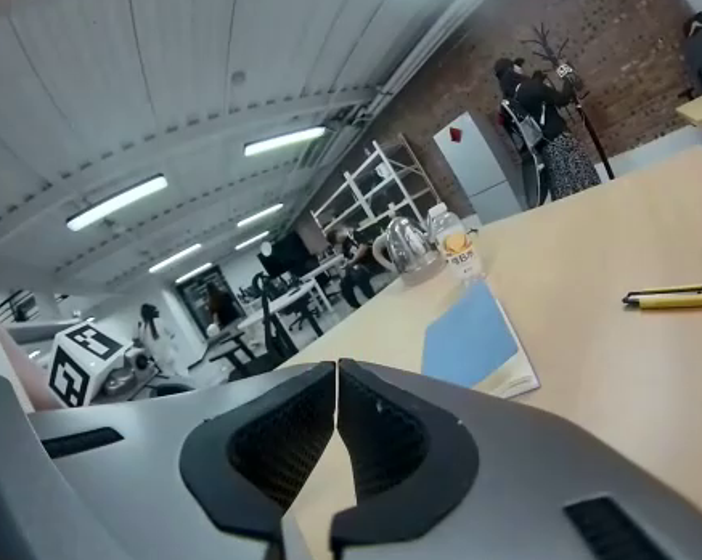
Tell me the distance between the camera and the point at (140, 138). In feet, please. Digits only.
5.0
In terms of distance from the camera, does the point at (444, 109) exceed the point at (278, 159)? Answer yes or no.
no
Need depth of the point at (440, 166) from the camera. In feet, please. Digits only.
9.9
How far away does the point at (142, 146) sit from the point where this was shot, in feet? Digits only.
5.2
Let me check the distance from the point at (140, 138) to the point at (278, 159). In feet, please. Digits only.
7.2
